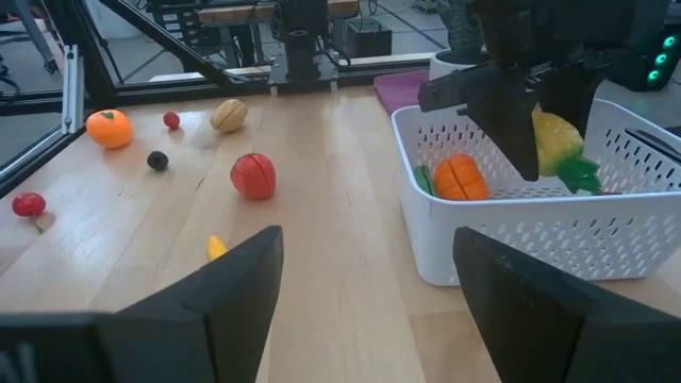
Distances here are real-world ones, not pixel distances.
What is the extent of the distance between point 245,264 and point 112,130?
49.3 cm

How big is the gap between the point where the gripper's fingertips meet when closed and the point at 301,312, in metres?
0.161

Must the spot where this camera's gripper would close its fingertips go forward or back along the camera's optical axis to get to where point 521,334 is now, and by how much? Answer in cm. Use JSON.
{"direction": "back", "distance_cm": 3.4}

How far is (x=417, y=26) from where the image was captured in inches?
154.95

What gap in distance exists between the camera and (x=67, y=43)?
56.0cm

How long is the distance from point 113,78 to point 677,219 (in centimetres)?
77.6

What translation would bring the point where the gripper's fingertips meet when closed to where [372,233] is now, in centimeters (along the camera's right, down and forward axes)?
(2.0, 2.1, 20.4)

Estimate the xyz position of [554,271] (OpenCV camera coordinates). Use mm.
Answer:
(47, 18, 75)

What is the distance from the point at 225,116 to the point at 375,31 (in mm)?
2085

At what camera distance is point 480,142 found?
13.44 inches

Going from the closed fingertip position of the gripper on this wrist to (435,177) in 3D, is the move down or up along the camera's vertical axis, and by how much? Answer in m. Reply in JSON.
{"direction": "up", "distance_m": 0.030}

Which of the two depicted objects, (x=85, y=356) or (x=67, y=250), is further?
(x=67, y=250)

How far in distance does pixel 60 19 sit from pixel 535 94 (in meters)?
0.684

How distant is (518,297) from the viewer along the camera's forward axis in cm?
7.6

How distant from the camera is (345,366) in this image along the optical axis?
0.705 ft

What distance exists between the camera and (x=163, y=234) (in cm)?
32.7

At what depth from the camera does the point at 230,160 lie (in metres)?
0.438

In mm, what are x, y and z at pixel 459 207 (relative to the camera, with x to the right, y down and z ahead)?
(70, 11, 203)

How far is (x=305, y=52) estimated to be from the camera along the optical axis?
0.609 meters

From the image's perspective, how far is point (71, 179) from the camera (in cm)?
42.3

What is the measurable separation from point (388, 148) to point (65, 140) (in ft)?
1.583

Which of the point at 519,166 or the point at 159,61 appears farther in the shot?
the point at 159,61

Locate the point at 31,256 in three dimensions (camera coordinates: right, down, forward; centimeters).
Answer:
(-27.9, 6.1, 31.1)

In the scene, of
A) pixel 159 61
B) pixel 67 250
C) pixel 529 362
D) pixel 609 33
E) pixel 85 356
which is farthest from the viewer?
pixel 159 61

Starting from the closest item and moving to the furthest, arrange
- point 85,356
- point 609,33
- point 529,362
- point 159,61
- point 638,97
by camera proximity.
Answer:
point 85,356 → point 529,362 → point 609,33 → point 638,97 → point 159,61

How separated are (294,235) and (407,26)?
4141 millimetres

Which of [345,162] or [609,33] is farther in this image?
[345,162]
